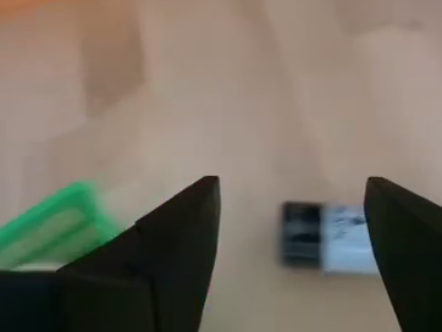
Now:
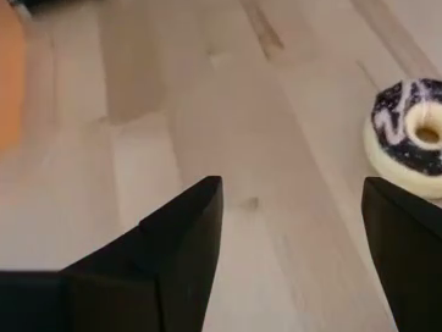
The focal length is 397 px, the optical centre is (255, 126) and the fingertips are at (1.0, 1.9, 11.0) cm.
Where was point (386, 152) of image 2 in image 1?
out of view
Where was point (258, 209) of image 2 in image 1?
[417, 28]
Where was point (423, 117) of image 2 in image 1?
out of view
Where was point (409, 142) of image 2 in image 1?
out of view
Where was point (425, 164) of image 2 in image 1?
out of view
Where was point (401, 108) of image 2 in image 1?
out of view
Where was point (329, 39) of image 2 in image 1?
out of view
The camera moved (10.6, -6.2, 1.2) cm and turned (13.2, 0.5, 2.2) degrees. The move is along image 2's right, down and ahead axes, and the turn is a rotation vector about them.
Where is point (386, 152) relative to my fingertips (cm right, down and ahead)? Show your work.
Same point in image 1: out of view, so can't triangulate
Depth by eye ≈ 24.5 cm
Right of the camera = (x − centre x) × depth / focal length = (386 − 255) × 24.5 / 397 = 8.1 cm
Down from the camera = (y − centre y) × depth / focal length = (152 − 126) × 24.5 / 397 = 1.6 cm
From the fingertips = (right, down, depth) − fingertips = (8.1, 1.6, 24.5) − (1.0, 1.9, 11.0) = (7.1, -0.3, 13.5) cm
Between the fingers? no
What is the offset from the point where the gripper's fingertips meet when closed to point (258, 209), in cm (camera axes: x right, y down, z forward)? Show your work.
Same point in image 1: (417, 28)
Lens distortion: small
With the camera's turn undone = (417, 28) rotated by (-13.2, -0.5, -2.2) degrees = (406, 116)
Disparity in x = 406 − 258 = 148 px
Pixels from centre = 406 − 255 = 151 px
Depth = (focal length × move right − pixels from centre × move ahead) / disparity = (397 × 10.6 − 151 × 1.2) / 148 = (4208.2 − 181.2) / 148 = 4027 / 148 = 27.2 cm
Right of the camera = (x − centre x) × depth / focal length = (258 − 255) × 27.2 / 397 = 0.2 cm
Down from the camera = (y − centre y) × depth / focal length = (209 − 126) × 27.2 / 397 = 5.7 cm
From the fingertips = (right, down, depth) − fingertips = (0.2, 5.7, 27.2) − (1.0, 1.9, 11.0) = (-0.8, 3.8, 16.2) cm
Between the fingers? no
